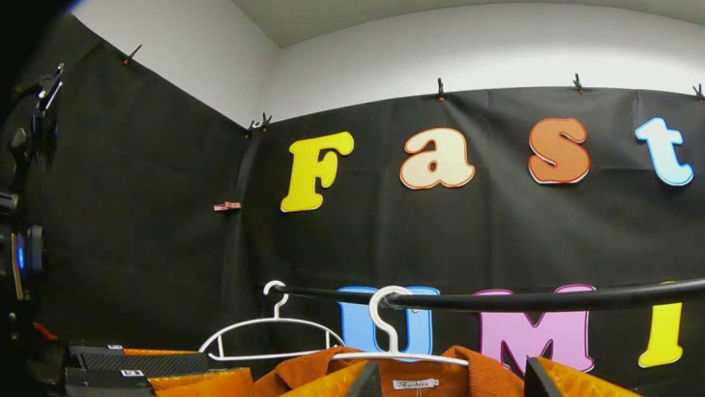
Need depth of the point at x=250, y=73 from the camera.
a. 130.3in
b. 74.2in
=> b
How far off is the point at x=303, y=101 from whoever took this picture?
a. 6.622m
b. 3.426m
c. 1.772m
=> c
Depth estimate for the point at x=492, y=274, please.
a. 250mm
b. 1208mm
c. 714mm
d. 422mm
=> c
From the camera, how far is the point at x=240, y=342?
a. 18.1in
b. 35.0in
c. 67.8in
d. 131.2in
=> b
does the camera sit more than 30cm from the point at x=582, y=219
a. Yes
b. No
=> a
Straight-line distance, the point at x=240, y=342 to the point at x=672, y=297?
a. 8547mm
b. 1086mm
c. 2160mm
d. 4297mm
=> b
